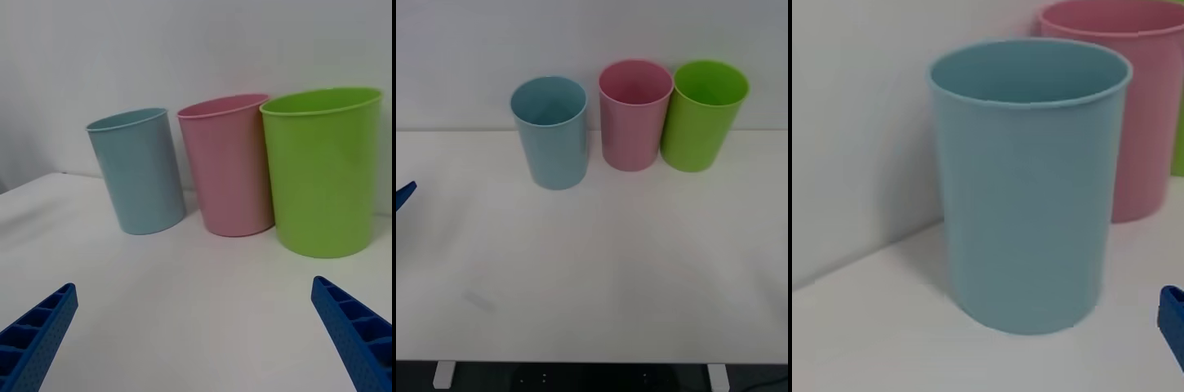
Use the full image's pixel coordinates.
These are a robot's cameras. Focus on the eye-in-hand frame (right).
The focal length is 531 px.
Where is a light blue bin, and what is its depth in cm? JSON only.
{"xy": [1025, 197], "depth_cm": 39.4}
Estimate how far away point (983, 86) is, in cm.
51.0
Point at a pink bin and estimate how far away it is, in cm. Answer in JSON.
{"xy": [1144, 101], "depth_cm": 53.3}
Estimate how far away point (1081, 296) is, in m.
0.459
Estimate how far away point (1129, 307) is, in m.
0.479
